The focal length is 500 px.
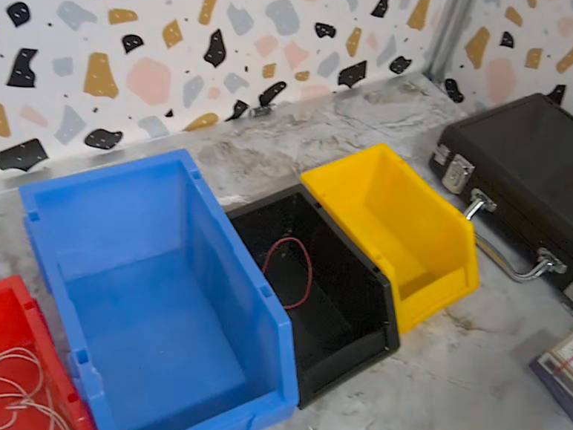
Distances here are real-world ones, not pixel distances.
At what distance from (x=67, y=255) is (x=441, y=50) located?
0.682 m

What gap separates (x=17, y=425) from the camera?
0.379m

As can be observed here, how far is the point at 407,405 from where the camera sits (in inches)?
18.05

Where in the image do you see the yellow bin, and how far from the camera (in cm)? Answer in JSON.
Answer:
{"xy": [404, 222], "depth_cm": 58.1}

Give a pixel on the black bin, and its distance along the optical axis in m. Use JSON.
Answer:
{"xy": [351, 361], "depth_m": 0.437}

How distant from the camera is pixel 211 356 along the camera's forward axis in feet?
1.502

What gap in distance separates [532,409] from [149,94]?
546 millimetres

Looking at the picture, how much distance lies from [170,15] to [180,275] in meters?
0.281

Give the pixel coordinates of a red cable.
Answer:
[289,272]

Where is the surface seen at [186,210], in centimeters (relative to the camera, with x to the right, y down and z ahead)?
(-9.8, -0.1, 49.1)

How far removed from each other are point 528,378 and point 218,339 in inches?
12.58

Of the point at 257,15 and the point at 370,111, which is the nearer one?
the point at 257,15

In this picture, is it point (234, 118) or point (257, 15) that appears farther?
point (234, 118)

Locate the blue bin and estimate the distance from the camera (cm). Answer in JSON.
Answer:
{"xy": [174, 352], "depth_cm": 45.4}

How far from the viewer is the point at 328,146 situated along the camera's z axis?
0.711 meters

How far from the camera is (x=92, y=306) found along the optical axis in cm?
47.0

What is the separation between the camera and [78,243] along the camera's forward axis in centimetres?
45.9

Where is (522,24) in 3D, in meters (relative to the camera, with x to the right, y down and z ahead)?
(0.334, -0.243, 0.797)

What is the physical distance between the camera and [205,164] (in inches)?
25.28

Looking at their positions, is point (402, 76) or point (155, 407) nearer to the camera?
point (155, 407)

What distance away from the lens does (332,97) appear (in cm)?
82.4
